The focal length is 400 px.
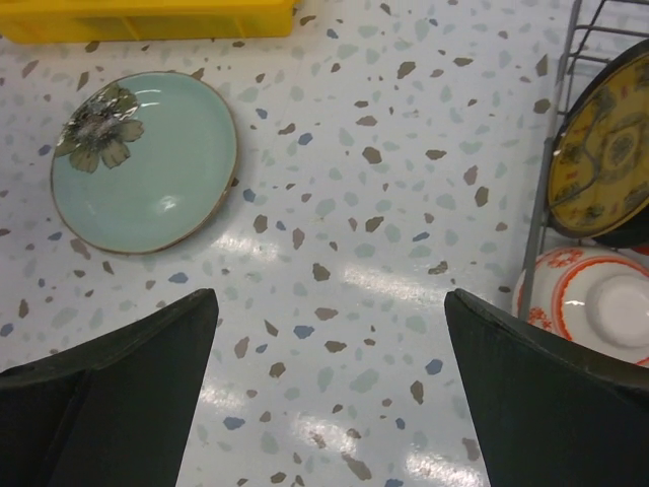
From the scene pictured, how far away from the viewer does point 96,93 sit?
0.419 metres

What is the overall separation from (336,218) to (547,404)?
31.7 cm

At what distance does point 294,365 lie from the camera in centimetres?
36.3

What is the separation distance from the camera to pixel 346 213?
0.387 metres

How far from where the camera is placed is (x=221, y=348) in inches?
14.67

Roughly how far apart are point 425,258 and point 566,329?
0.425 feet

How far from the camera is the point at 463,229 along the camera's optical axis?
1.222ft

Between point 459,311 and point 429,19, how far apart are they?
0.399 metres

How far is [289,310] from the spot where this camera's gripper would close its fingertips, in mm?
231

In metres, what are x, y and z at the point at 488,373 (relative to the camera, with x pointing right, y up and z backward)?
(0.043, -0.034, -0.108)

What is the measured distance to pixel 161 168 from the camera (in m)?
0.416

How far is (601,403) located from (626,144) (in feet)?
0.983

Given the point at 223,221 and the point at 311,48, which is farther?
the point at 311,48

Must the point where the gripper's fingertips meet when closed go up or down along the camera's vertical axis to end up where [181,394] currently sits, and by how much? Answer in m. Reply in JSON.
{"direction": "down", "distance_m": 0.024}

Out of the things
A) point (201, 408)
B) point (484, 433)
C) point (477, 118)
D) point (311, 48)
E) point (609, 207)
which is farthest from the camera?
point (311, 48)

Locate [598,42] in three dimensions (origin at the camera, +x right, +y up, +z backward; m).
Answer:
(0.269, 0.209, -0.398)

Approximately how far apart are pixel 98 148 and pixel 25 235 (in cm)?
12.1

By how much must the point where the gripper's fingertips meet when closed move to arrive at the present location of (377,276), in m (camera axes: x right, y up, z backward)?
(0.043, -0.007, -0.222)

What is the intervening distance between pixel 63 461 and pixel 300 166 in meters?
0.355

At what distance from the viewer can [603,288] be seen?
0.896 feet

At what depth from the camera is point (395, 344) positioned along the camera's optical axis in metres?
0.358

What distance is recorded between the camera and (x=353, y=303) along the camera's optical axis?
1.211 feet

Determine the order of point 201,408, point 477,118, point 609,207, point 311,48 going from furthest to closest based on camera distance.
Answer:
1. point 311,48
2. point 477,118
3. point 201,408
4. point 609,207

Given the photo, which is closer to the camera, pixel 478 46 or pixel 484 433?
pixel 484 433

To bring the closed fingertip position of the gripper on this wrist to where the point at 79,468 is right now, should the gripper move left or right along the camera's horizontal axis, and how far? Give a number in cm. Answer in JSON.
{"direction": "left", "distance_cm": 4.5}

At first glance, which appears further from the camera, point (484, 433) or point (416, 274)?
point (416, 274)

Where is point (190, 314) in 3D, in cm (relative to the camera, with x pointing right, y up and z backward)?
(-4.4, -2.0, -12.3)
